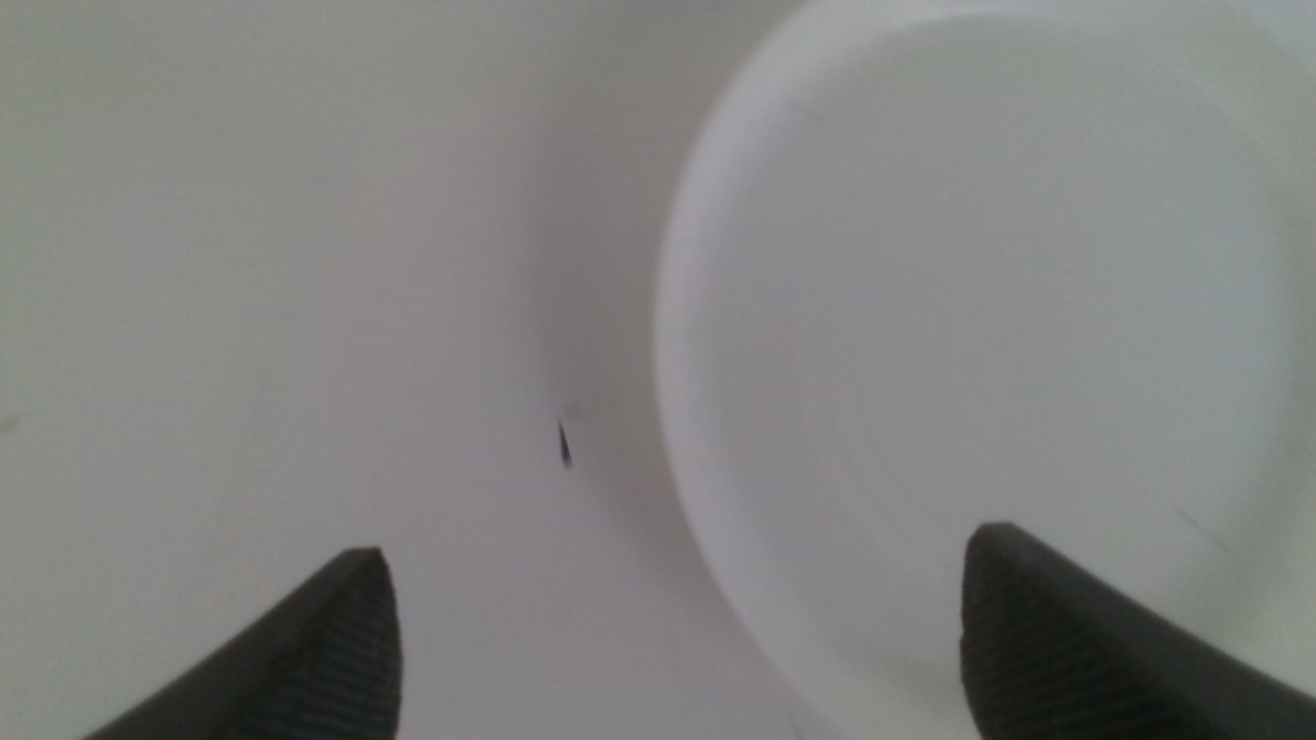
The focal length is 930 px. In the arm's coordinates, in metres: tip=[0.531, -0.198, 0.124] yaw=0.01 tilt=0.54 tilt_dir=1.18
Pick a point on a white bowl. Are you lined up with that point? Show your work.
White bowl: pixel (988, 327)
Spot straight below the gripper: (585, 562)
Error right in the image ≈ 0.101 m
Error up in the image ≈ 0.054 m
Image right, in the arm's axes = (cos(yaw), sin(yaw)) = (cos(0.01), sin(0.01)) = (1.000, 0.010)
Image up, in the arm's axes = (-sin(yaw), cos(yaw)) = (-0.010, 1.000)
Move = error right · image right + error up · image up = 0.101 · (1.000, 0.010) + 0.054 · (-0.010, 1.000) = (0.100, 0.055) m
Goal = tip + move = (0.531, -0.198) + (0.100, 0.055) = (0.631, -0.143) m
Distance to move = √(0.100² + 0.055²) = 0.114 m
Lined up (within 0.02 m)? 0.114 ≥ 0.02, so no
